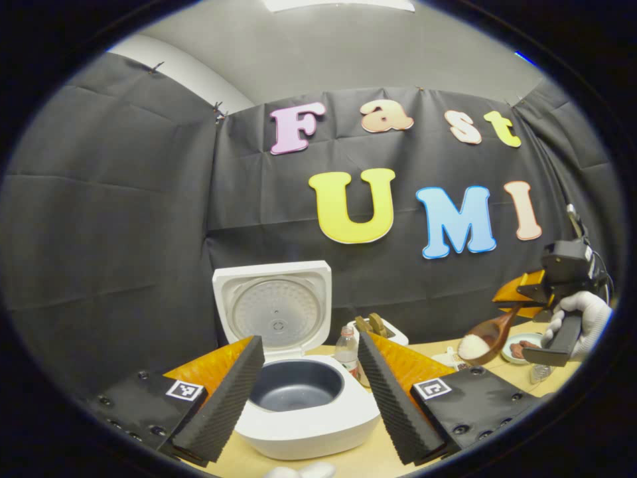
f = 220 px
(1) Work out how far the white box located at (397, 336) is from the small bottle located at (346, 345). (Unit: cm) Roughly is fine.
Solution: 14cm.
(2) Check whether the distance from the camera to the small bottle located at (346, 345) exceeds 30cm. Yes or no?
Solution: Yes.
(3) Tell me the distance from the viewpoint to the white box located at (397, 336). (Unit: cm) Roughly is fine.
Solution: 50cm.
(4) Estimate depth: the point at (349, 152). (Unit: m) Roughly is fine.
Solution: 0.88m.
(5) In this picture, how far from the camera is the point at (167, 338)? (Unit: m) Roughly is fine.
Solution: 0.58m.
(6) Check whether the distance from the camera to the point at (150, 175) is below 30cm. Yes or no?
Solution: No.
